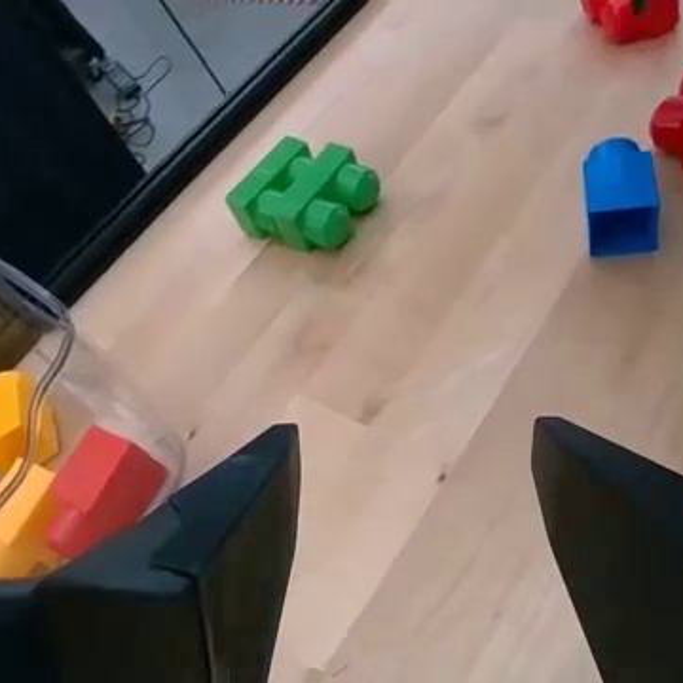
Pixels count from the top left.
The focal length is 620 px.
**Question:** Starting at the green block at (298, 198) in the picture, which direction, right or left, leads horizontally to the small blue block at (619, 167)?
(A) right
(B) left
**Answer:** A

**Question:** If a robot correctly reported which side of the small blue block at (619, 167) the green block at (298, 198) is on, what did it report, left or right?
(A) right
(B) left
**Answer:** B

